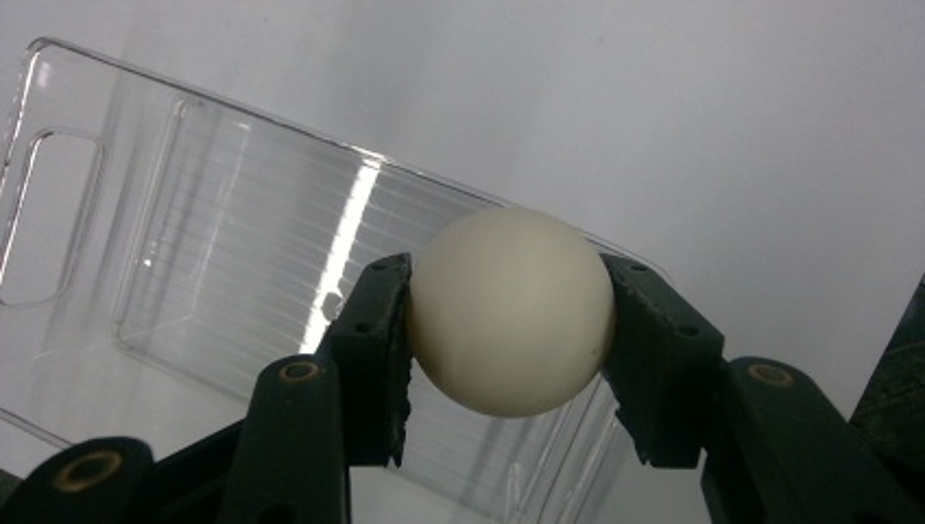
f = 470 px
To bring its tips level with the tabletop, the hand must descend 12.3 cm.
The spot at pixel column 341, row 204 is 0.0 cm above the tabletop.
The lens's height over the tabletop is 23.4 cm.
